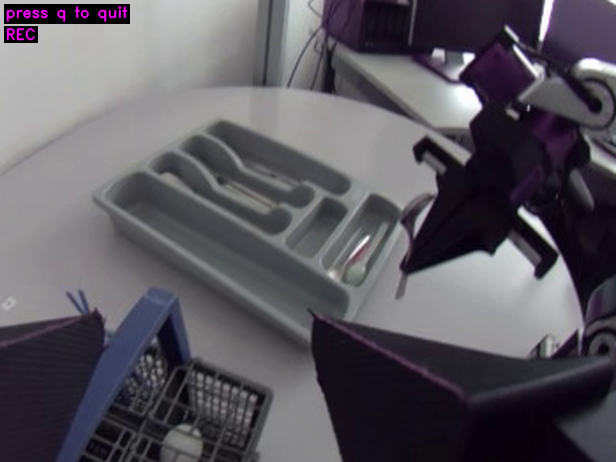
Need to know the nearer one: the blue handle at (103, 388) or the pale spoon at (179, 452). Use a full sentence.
In the comparison between the blue handle at (103, 388) and the pale spoon at (179, 452), the closer to the camera is the blue handle.
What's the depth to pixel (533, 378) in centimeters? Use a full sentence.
From the viewpoint of this photo, pixel (533, 378) is 4.7 centimetres away.
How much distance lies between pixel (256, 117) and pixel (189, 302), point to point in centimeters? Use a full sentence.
The 3D distance between pixel (256, 117) and pixel (189, 302) comes to 48.7 centimetres.
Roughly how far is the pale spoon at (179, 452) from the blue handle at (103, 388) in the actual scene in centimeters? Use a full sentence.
The blue handle at (103, 388) lies at a distance from the pale spoon at (179, 452) of about 9.9 centimetres.
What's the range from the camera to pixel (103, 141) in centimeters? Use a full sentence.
Pixel (103, 141) has a depth from the camera of 66.5 centimetres.
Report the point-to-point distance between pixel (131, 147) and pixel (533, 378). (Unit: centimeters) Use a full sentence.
Going straight from pixel (131, 147) to pixel (533, 378) covers 72.9 centimetres.
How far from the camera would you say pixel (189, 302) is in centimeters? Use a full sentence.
The camera is separated from pixel (189, 302) by 44.7 centimetres.
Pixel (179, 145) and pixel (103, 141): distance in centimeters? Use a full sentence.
Between pixel (179, 145) and pixel (103, 141), the distance is 20.6 centimetres.
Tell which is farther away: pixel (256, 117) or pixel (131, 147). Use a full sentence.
Measured from the camera, the farther of pixel (256, 117) and pixel (131, 147) is pixel (256, 117).
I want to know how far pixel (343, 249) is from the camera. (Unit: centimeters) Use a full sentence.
The distance from the camera to pixel (343, 249) is 54.7 centimetres.
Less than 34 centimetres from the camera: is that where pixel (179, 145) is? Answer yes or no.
No
